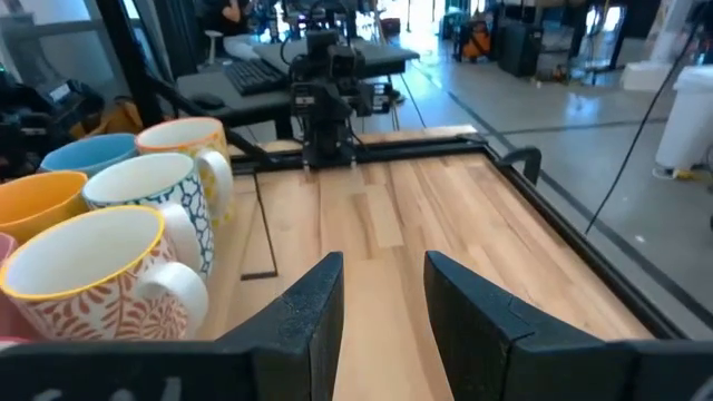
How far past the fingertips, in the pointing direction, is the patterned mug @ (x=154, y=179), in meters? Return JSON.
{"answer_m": 0.187}
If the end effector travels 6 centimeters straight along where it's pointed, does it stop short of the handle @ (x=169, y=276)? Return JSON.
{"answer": true}
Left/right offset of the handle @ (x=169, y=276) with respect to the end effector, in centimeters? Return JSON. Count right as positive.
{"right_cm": -11.4}
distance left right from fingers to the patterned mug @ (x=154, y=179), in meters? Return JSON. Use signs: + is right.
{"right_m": -0.174}
